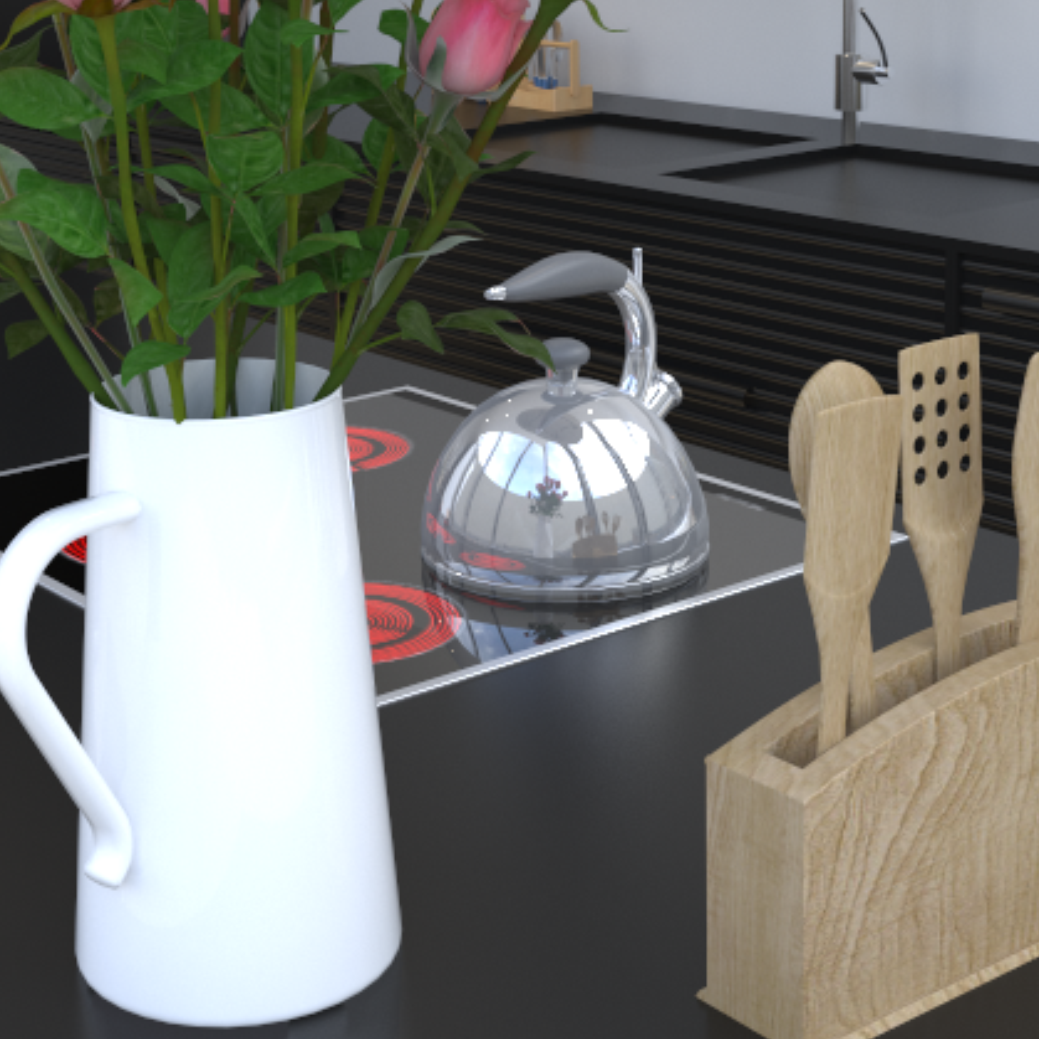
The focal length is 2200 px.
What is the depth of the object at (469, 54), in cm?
461.2
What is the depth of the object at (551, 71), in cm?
441.1
